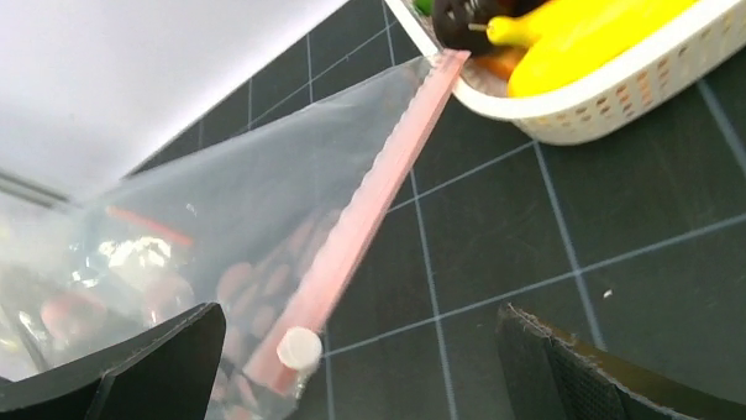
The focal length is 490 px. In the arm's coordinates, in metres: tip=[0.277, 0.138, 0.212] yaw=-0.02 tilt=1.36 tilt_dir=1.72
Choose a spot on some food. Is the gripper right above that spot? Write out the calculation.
Food: at (603, 16)
Spot straight below the gripper: (565, 401)
Error right in the picture ≈ 0.078 m
Error up in the picture ≈ 0.191 m
Picture right, in the arm's axes = (cos(yaw), sin(yaw)) = (cos(-0.02), sin(-0.02)) = (1.000, -0.020)
Picture up, in the arm's axes = (-sin(yaw), cos(yaw)) = (0.020, 1.000)
Move = error right * picture right + error up * picture up = 0.078 * (1.000, -0.020) + 0.191 * (0.020, 1.000) = (0.082, 0.189) m
Target = tip + move = (0.277, 0.138) + (0.082, 0.189) = (0.359, 0.327) m
Length of the move = sqrt(0.082^2 + 0.189^2) = 0.206 m
Lined up (within 0.02 m)? 0.206 >= 0.02, so no
